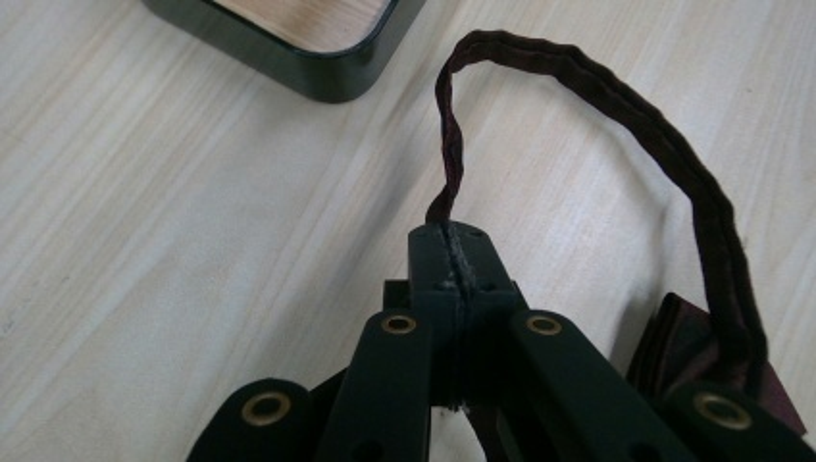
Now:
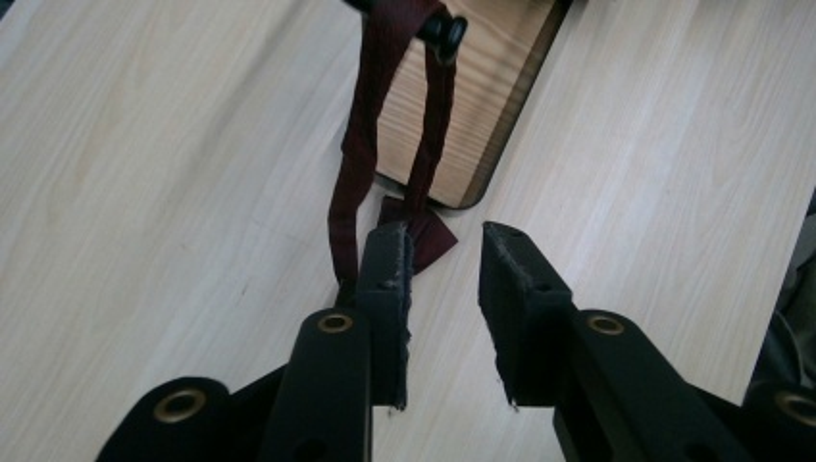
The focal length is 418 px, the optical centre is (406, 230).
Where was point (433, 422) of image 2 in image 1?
out of view
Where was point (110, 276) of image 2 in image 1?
out of view
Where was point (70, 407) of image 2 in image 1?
out of view
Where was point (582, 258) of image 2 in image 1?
[586, 200]
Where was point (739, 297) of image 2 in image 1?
out of view
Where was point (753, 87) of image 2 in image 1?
out of view
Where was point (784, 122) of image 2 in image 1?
out of view
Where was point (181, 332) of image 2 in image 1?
out of view
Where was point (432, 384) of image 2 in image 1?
hidden
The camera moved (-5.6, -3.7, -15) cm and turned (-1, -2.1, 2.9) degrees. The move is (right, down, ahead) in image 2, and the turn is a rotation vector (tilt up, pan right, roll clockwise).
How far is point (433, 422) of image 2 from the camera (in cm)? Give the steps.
Same point in image 1: out of view, so can't triangulate
Depth by eye ≈ 27.6 cm
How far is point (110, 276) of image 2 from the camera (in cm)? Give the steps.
Same point in image 1: out of view, so can't triangulate
Depth by eye ≈ 28.2 cm
